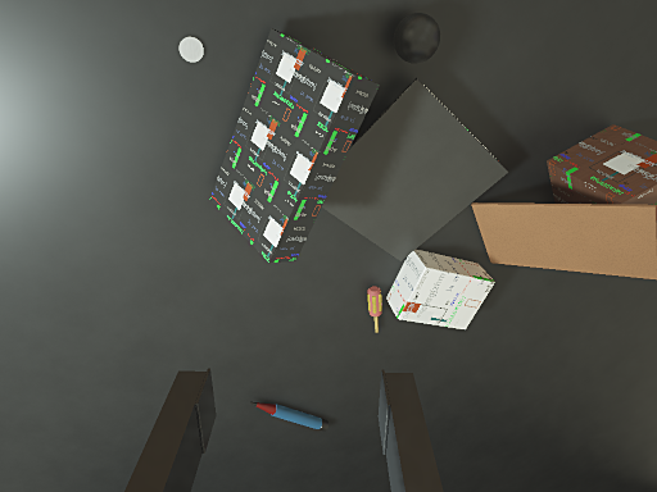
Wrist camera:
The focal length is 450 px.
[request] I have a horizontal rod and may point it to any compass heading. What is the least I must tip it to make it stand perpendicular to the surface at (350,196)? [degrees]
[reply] 80
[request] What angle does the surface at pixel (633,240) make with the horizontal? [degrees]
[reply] 50
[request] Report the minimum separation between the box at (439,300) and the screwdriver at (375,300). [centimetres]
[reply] 0.9
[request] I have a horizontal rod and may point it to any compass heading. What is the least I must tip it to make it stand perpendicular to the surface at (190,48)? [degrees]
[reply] 90
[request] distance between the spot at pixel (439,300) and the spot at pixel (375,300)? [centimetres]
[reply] 8.0
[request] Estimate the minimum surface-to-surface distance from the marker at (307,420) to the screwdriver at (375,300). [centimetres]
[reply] 17.6
